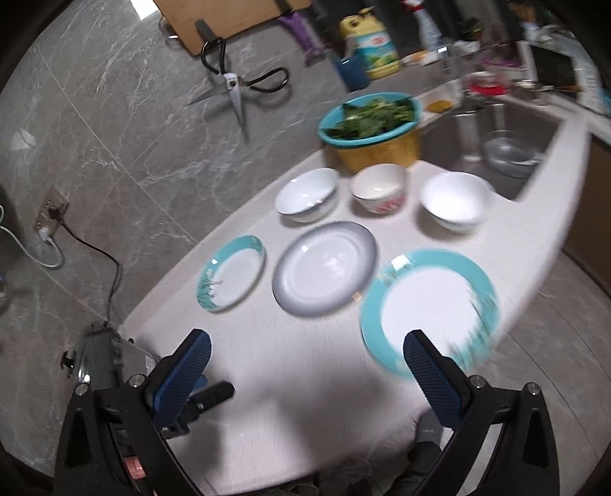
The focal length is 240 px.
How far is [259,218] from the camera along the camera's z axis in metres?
0.66

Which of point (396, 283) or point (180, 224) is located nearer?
point (396, 283)

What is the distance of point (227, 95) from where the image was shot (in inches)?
18.28

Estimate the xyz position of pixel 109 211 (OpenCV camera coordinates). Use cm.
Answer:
(-53.8, -14.0, 45.7)

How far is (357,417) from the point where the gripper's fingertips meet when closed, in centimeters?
23.0

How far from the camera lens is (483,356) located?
0.23 m

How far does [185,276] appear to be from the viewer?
64.8 cm

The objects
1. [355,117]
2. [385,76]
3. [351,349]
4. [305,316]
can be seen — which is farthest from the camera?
[385,76]

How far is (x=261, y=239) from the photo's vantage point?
61.9cm

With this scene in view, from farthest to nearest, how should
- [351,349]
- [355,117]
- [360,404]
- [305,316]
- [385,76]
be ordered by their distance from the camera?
[385,76], [355,117], [305,316], [351,349], [360,404]

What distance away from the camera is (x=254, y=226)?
663 mm

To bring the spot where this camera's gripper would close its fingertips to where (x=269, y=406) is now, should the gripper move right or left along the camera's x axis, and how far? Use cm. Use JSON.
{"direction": "left", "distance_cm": 6.3}

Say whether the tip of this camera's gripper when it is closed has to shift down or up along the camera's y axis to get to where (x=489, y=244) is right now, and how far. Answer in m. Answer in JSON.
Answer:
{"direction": "up", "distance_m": 0.068}

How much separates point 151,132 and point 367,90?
27.61 inches

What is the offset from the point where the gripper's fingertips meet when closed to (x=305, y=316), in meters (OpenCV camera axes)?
(-0.003, 0.057, 0.280)

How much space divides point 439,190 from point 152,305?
843mm

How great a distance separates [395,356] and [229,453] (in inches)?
12.97

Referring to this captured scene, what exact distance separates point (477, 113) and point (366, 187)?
749mm

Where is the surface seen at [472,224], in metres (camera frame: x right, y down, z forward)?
(0.270, -0.064, 0.310)

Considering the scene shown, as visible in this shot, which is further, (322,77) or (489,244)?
(322,77)

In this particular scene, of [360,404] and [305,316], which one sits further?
[305,316]

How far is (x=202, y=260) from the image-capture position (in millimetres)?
649

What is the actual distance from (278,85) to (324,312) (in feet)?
1.96

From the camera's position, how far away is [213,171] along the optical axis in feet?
1.84

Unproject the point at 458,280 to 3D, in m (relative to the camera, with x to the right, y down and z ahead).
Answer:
(0.237, 0.026, 0.311)

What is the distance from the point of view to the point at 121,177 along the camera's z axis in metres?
0.44

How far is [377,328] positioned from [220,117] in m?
0.60
